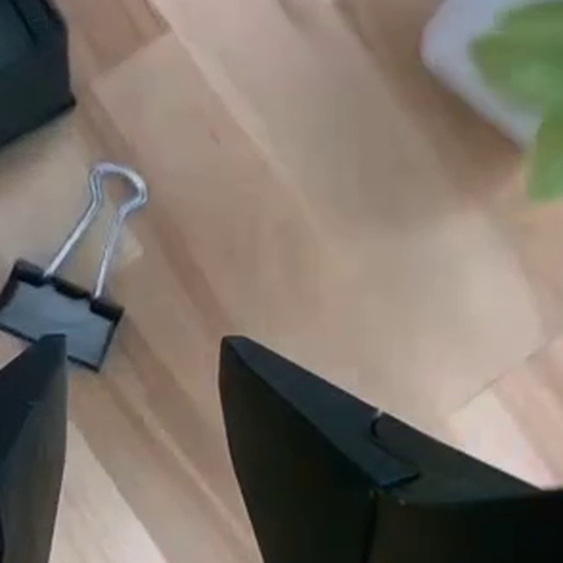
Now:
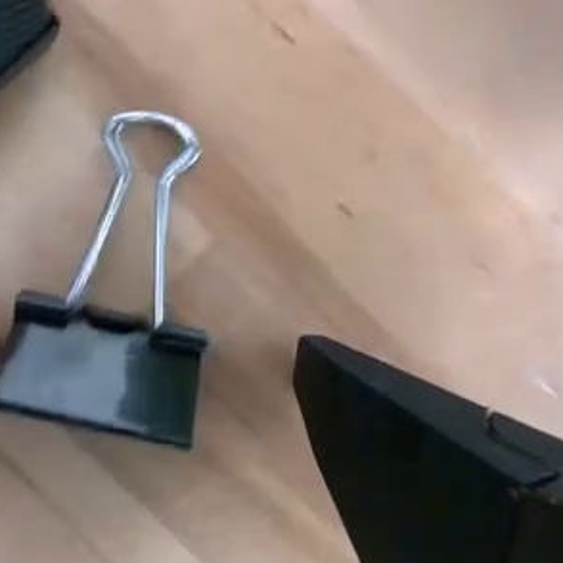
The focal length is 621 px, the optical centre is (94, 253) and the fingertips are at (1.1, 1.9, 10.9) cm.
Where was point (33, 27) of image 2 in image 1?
[59, 103]
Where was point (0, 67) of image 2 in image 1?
[35, 122]
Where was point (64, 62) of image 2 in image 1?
[74, 126]
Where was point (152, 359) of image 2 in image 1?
[89, 316]
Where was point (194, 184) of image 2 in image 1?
[139, 217]
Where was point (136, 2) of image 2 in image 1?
[128, 98]
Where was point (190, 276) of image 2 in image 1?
[123, 271]
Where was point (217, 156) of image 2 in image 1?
[157, 203]
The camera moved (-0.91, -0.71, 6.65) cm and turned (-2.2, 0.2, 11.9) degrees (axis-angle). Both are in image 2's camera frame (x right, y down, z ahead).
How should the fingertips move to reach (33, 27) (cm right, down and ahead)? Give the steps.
Same point in image 1: (59, 103)
Lens distortion: small
Corrected for the turn = (59, 103) rotated by (2.2, -0.2, -11.9) degrees = (24, 88)
Disparity in y = 88 − 27 = 61 px
Pixels from centre = 88 − 253 = -165 px
Depth = (focal length × move down − pixels from centre × move ahead) / disparity = (621 × (-0.71) − (-165) × 6.65) / 61 = (-440.91 − (-1097.25)) / 61 = 656.34 / 61 = 10.8 cm
Right of the camera = (x − centre x) × depth / focal length = (33 − 94) × 10.8 / 621 = -1.1 cm
Down from the camera = (y − centre y) × depth / focal length = (27 − 253) × 10.8 / 621 = -3.9 cm
From the fingertips = (right, down, depth) − fingertips = (-1.1, -3.9, 10.8) − (1.1, 1.9, 10.9) = (-2.2, -5.8, -0.1) cm
Between the fingers? no
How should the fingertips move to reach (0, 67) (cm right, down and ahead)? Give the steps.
Same point in image 1: (35, 122)
Lens distortion: small
Corrected for the turn = (35, 122) rotated by (2.2, -0.2, -11.9) degrees = (4, 112)
Disparity in y = 112 − 67 = 45 px
Pixels from centre = 112 − 253 = -141 px
Depth = (focal length × move down − pixels from centre × move ahead) / disparity = (621 × (-0.71) − (-141) × 6.65) / 45 = (-440.91 − (-937.65)) / 45 = 496.74 / 45 = 11.0 cm
Right of the camera = (x − centre x) × depth / focal length = (0 − 94) × 11.0 / 621 = -1.7 cm
Down from the camera = (y − centre y) × depth / focal length = (67 − 253) × 11.0 / 621 = -3.3 cm
From the fingertips = (right, down, depth) − fingertips = (-1.7, -3.3, 11.0) − (1.1, 1.9, 10.9) = (-2.8, -5.2, 0.1) cm
Between the fingers? no
